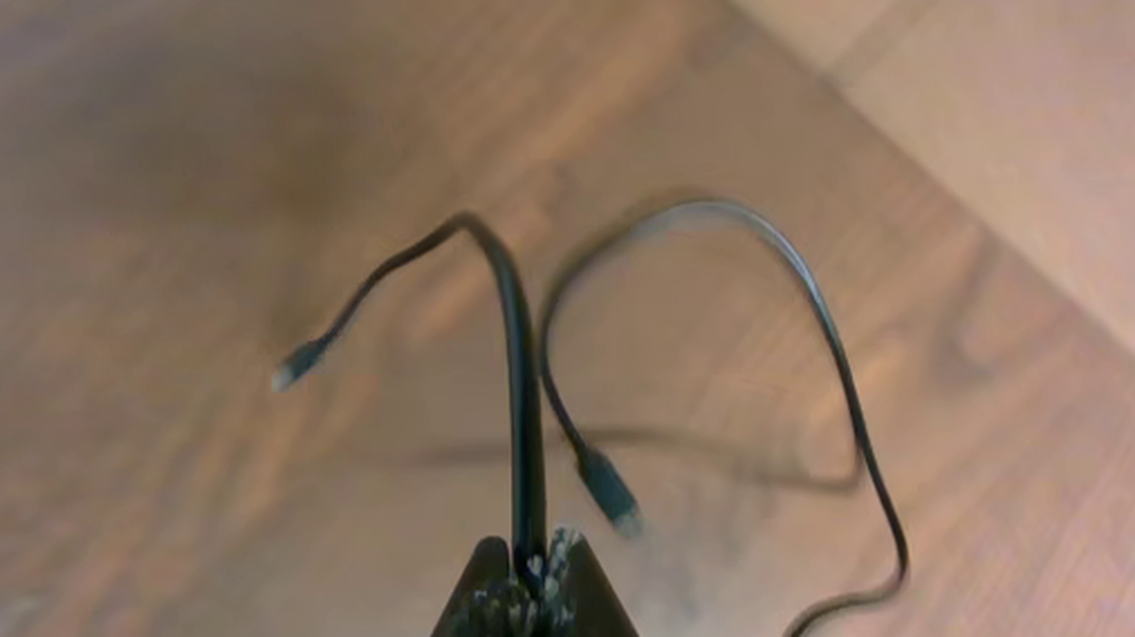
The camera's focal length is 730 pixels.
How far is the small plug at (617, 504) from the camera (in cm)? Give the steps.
Real size ≈ 4.5 cm
Opposite edges: (584, 453), (637, 533)
Size in the image = √((637 - 584)² + (533 - 453)²) = 96 px
Distance = focal length · real size / size in the image = 730 · 4.5 / 96 = 34.2 cm
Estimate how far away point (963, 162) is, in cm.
40.2
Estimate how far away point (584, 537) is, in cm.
34.0
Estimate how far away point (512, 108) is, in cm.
38.7
